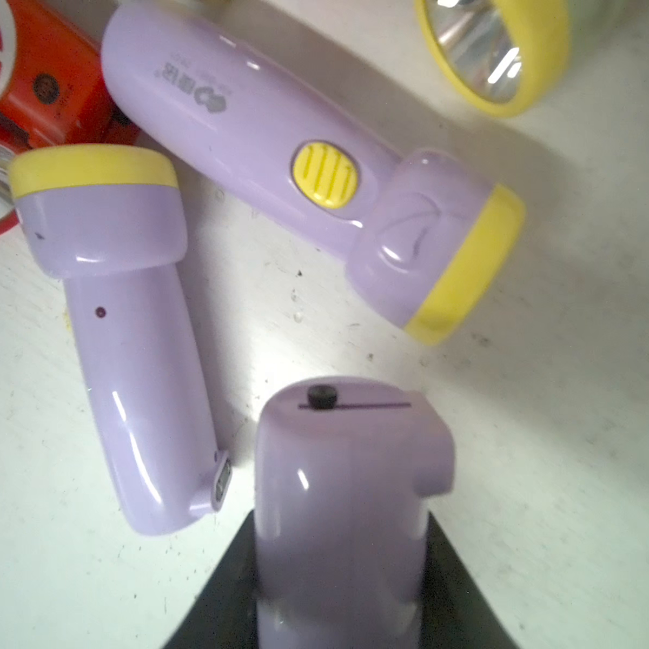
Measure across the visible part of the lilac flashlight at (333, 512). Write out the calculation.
Real size: about 3.3 cm
Edges: (255, 512), (428, 512)
Apparent size = 428 - 255 = 173 px
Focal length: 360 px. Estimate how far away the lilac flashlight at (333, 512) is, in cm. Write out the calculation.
Depth = focal length * real size / apparent size = 360 * 3.3 / 173 = 6.9 cm
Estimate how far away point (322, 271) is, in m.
0.14
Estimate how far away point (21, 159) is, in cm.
9.9
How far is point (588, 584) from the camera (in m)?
0.14
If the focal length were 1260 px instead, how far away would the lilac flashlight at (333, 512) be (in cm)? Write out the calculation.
Depth = focal length * real size / apparent size = 1260 * 3.3 / 173 = 24.0 cm
